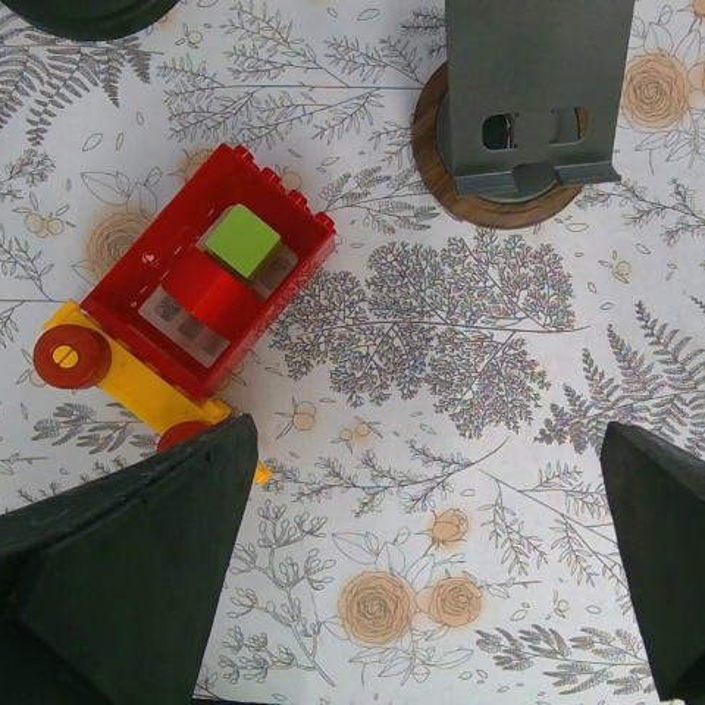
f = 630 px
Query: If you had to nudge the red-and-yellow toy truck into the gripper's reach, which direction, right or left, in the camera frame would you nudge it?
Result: right
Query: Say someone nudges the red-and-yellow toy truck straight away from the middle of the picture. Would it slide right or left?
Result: left
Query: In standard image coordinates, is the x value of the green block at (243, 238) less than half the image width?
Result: yes
